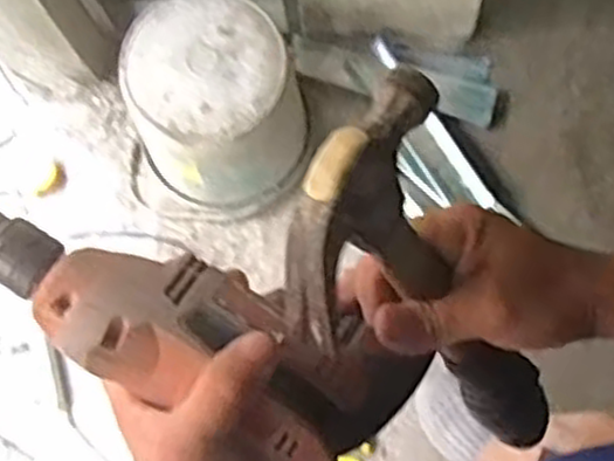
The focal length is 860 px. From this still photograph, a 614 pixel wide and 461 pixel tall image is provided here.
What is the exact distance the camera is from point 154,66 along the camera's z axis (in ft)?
4.329

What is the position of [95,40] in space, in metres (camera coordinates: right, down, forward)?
(-0.381, -0.342, 1.575)

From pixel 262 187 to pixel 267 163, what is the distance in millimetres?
59

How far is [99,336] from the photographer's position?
397 millimetres

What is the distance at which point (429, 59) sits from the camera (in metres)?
1.633

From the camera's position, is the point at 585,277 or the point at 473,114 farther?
the point at 473,114

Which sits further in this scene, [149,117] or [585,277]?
[149,117]

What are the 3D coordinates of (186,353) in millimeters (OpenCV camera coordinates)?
(-56, 57, 401)

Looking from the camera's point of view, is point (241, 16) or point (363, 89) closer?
point (241, 16)

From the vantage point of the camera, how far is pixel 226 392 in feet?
1.246

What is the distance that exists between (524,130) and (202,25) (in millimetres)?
638

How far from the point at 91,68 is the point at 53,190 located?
24.1cm

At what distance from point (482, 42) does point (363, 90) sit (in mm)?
249

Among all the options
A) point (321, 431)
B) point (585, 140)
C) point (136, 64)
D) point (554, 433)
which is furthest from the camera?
point (585, 140)

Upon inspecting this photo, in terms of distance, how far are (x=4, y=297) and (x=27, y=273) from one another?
4.286ft

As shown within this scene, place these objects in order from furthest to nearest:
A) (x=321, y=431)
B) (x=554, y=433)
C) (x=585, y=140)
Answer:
(x=585, y=140) → (x=554, y=433) → (x=321, y=431)

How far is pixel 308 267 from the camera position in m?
0.388

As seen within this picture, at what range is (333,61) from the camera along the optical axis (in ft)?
5.414

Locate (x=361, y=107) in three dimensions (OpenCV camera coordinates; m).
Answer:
(0.109, -0.244, 1.710)

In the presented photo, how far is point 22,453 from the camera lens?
1.555 metres

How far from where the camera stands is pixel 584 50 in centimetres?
164.5

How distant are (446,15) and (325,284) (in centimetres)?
127.2

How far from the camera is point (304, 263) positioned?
39.0cm
